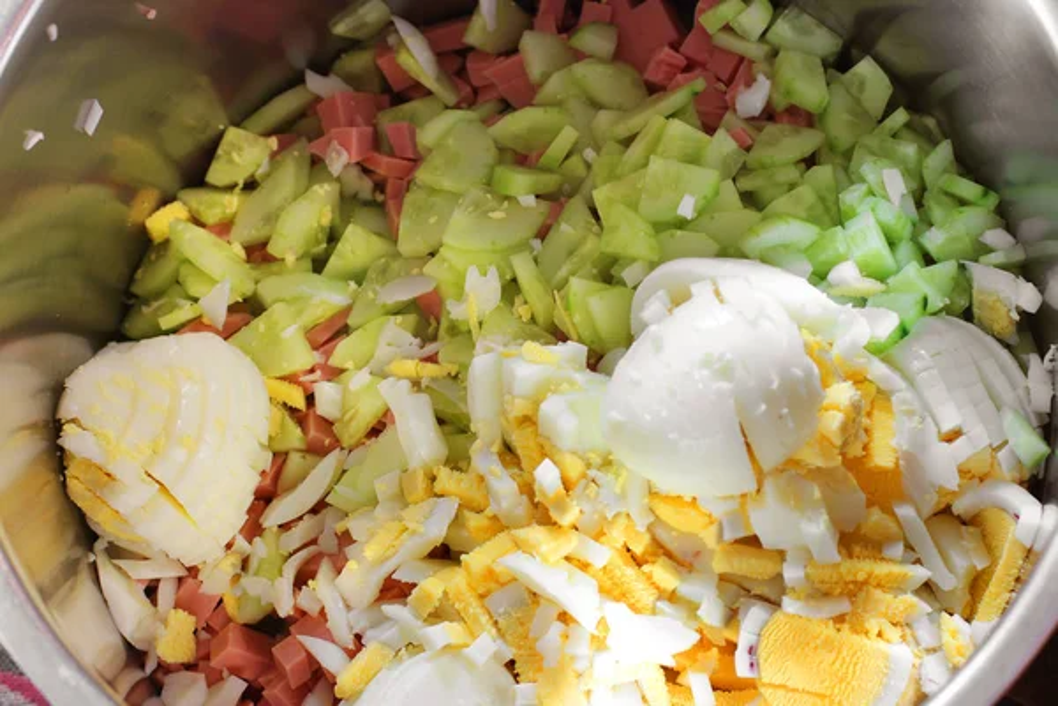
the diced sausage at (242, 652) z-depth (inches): 12.3
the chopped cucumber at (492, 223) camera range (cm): 33.4
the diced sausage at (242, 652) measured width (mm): 10
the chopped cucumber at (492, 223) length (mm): 22
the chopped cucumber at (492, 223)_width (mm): 13
